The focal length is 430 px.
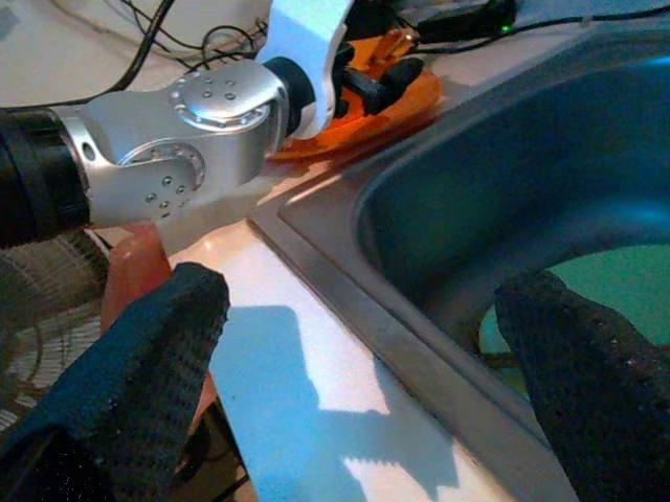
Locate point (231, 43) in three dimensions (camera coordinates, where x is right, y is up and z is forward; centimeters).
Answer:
(-20.6, 41.1, 84.9)

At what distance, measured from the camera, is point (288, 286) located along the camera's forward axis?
0.814 feet

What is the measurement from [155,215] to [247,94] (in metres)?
0.08

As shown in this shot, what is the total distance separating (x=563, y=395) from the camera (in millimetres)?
78

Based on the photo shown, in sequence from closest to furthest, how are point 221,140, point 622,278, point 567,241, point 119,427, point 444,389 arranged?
1. point 119,427
2. point 444,389
3. point 221,140
4. point 622,278
5. point 567,241

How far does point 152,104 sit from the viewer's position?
0.695ft

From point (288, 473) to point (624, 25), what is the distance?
0.52 meters

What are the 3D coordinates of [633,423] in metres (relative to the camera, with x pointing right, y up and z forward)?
(0.044, -0.026, 0.061)

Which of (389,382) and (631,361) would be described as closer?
(631,361)

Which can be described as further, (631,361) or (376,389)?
(376,389)

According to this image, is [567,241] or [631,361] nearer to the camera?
[631,361]

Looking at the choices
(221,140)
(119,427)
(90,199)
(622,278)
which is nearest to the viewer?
(119,427)

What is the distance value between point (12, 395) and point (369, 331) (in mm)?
577

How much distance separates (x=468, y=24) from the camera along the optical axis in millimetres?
570

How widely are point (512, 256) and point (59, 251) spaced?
0.59 meters

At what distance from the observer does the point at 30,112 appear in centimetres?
18.7

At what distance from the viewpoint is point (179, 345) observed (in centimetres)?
7.6

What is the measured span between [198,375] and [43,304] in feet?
2.03

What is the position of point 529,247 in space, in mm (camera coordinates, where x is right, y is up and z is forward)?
(196, -1, 419)

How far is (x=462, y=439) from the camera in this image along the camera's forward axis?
14.2cm

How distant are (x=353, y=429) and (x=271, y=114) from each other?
175 mm

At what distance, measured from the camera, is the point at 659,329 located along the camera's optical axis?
31.7 cm

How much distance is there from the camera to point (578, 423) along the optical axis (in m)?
0.07
